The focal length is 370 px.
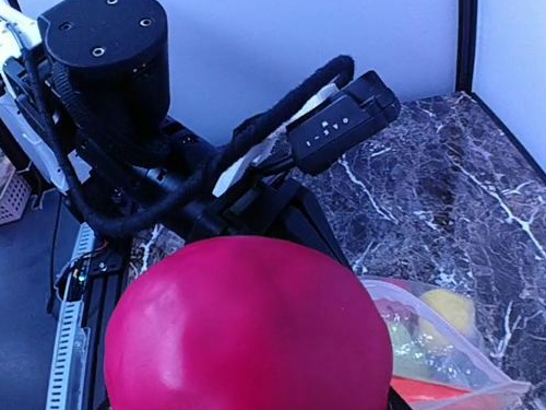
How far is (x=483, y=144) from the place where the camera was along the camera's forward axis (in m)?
0.593

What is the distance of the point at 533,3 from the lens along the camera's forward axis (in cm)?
44.1

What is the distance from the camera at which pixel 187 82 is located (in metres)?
0.682

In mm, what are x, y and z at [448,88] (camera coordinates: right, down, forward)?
(401, -266, 765)

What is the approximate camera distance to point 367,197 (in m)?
0.570

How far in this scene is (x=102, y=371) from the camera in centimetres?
45.3

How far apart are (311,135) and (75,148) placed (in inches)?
5.99

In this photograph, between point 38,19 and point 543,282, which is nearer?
point 38,19

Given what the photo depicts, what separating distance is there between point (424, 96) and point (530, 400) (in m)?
0.649

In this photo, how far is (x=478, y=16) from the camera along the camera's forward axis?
0.611m

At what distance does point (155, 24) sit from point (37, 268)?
64.9 cm

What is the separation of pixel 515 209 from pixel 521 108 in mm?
217

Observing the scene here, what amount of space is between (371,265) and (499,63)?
1.567 feet

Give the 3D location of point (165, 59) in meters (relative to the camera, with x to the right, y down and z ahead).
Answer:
(-0.049, -0.067, 0.158)

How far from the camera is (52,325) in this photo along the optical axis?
520 millimetres

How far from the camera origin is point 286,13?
613 millimetres

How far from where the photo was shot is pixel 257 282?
7.3 centimetres

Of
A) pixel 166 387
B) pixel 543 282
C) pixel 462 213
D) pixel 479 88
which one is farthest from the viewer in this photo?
pixel 479 88

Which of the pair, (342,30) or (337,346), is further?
(342,30)

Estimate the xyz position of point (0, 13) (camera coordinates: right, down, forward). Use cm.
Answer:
(-25.5, -18.5, 25.7)

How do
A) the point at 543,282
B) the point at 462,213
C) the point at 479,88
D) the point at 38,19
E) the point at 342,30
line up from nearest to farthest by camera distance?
the point at 38,19, the point at 543,282, the point at 462,213, the point at 342,30, the point at 479,88

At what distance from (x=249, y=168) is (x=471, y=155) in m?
0.529

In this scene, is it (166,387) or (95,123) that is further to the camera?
(95,123)
